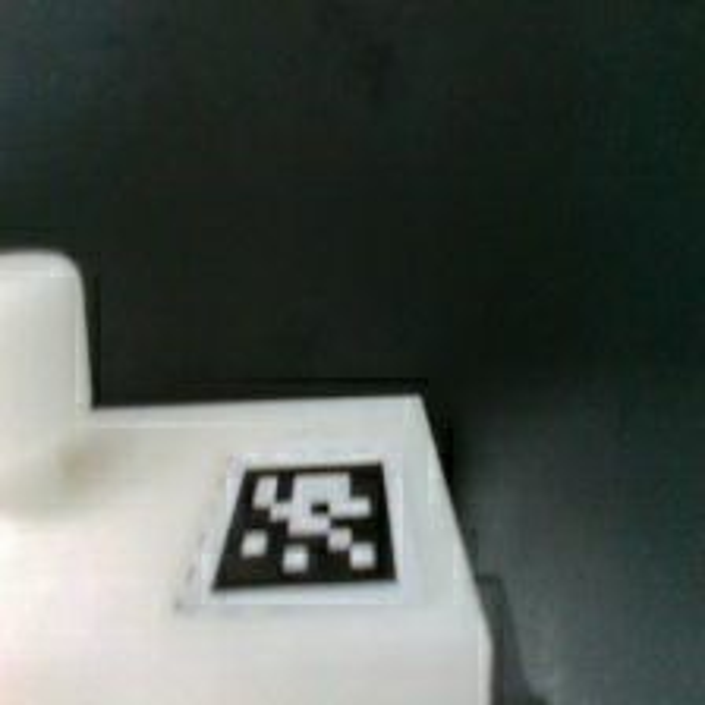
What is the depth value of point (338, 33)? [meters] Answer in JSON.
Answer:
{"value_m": 0.081}
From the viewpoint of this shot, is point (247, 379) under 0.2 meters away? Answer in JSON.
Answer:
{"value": true}
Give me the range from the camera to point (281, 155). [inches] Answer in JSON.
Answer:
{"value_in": 3.3}
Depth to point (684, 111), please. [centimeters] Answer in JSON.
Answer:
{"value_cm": 8.2}
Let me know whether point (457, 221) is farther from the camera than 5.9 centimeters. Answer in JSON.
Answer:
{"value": true}
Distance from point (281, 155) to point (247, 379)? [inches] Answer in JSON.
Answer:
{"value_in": 0.9}
